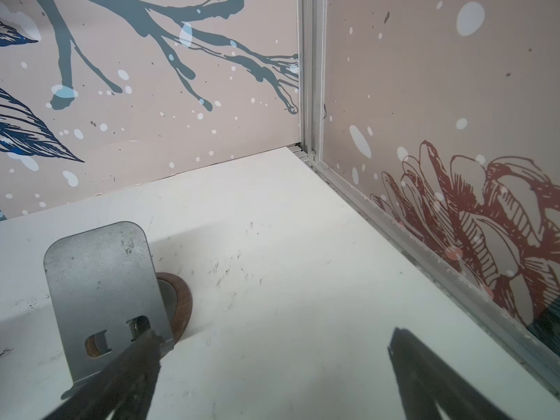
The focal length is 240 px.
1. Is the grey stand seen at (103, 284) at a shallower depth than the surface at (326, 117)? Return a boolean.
True
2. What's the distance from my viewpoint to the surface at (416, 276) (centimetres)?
It's about 24.0 cm away.
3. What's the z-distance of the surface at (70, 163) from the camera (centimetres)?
Maybe 39.6 cm.
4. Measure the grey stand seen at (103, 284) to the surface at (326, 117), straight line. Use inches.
I'd say 16.9 in.
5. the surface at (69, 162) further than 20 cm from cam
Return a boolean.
True
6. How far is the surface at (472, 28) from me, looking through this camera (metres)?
Its depth is about 0.205 m.
